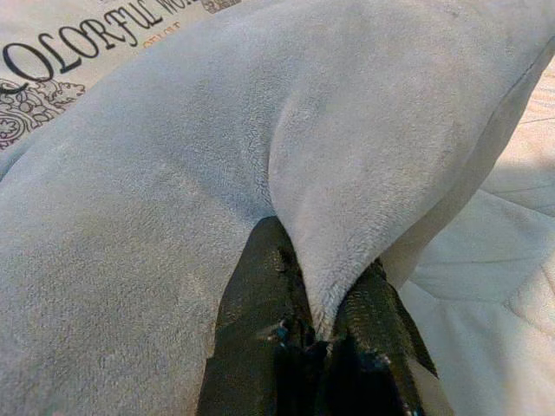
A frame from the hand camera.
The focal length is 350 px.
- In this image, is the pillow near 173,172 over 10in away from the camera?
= No
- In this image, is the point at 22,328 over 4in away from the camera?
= No
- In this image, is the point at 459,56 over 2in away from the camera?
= Yes
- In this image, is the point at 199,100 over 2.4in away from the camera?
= Yes
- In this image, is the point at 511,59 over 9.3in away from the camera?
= No
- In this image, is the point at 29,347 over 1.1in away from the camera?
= Yes
